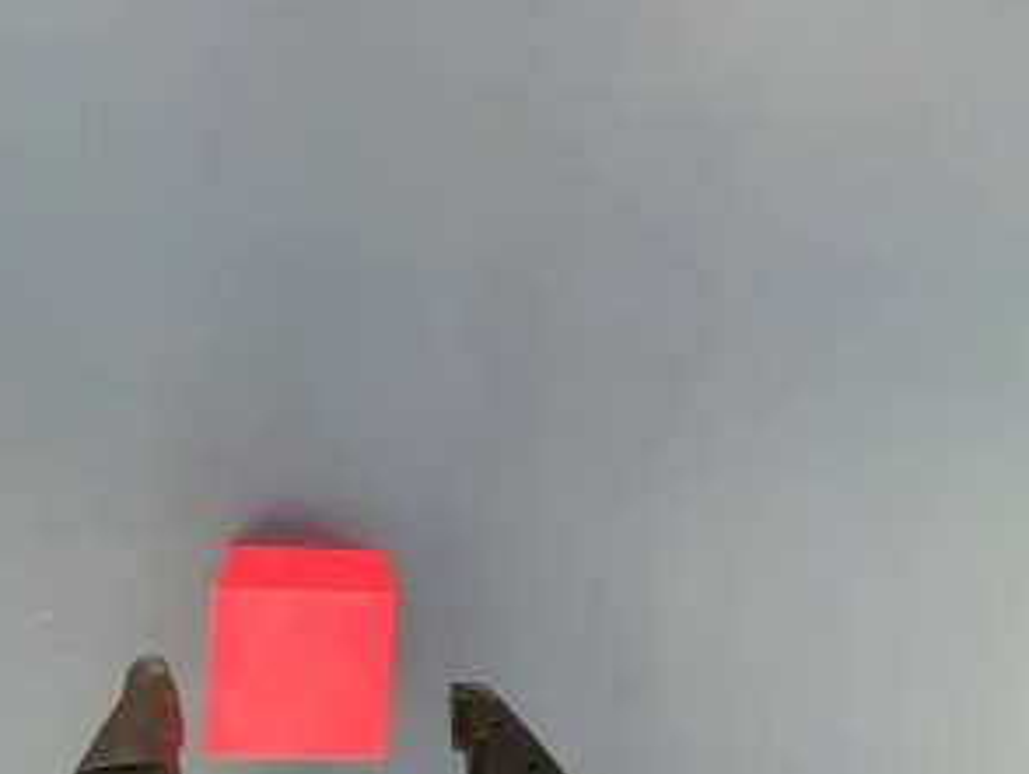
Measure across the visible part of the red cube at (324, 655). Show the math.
Physical size ≈ 2.8 cm
Edges: (211, 650), (389, 658)
Apparent size = √((389 - 211)² + (658 - 650)²) = 178 px
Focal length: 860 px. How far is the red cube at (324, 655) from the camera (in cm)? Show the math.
Distance = focal length · physical size / apparent size = 860 · 2.8 / 178 = 13.5 cm
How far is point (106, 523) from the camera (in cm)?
16.5
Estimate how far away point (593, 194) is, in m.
0.161
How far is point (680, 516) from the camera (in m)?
0.170
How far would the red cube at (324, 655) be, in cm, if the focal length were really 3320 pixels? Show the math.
Distance = focal length · physical size / apparent size = 3320 · 2.8 / 178 = 52.2 cm
